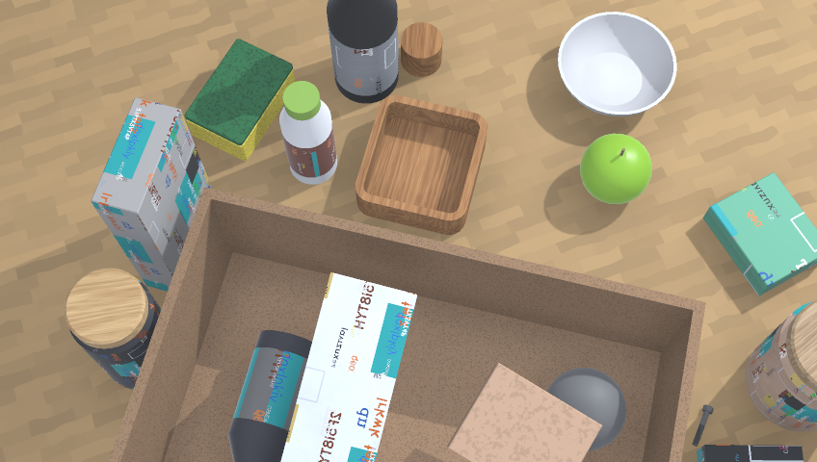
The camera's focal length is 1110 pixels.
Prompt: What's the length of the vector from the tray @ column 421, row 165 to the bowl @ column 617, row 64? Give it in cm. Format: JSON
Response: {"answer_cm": 21.4}

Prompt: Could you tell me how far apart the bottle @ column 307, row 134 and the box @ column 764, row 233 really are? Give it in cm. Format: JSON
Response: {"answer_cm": 40.4}

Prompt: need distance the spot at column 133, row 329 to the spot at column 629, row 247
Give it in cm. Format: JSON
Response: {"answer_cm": 43.8}

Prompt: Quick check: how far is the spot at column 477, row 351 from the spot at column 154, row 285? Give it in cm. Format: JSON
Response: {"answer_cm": 28.6}

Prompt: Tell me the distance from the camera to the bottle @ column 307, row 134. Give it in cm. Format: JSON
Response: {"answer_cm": 92.4}

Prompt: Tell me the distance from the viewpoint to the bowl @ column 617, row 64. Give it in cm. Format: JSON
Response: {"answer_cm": 105.3}

